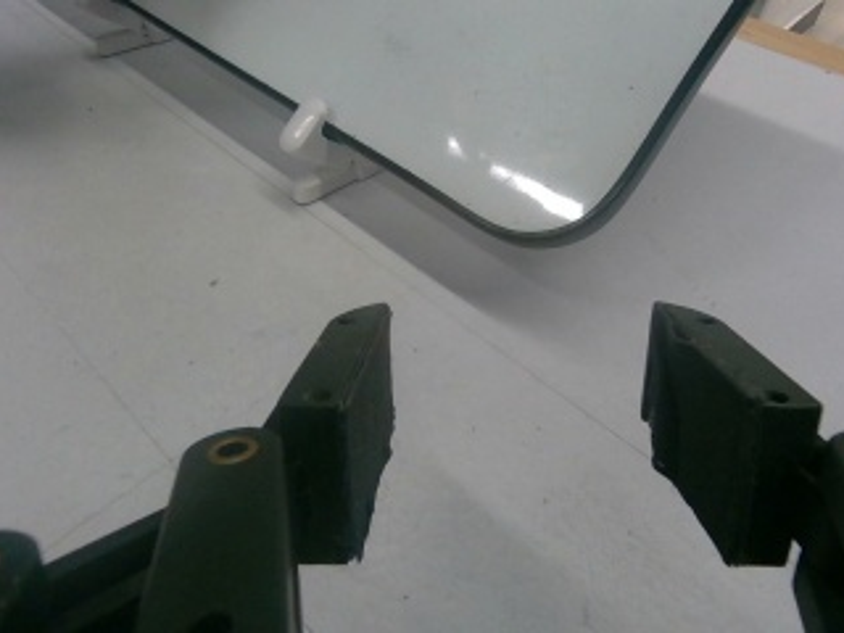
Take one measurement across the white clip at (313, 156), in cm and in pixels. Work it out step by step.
Physical size ≈ 3.2 cm
Edge pixels: (288, 125), (338, 186)
Size in pixels = √((338 - 288)² + (186 - 125)²) = 79 px
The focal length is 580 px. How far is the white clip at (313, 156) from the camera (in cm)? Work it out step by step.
Depth = focal length · physical size / size in pixels = 580 · 3.2 / 79 = 23.5 cm
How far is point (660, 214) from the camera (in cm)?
24.0
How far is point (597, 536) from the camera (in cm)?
15.0
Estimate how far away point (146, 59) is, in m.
0.297
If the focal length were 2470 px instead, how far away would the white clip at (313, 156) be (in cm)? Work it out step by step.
Depth = focal length · physical size / size in pixels = 2470 · 3.2 / 79 = 100.1 cm
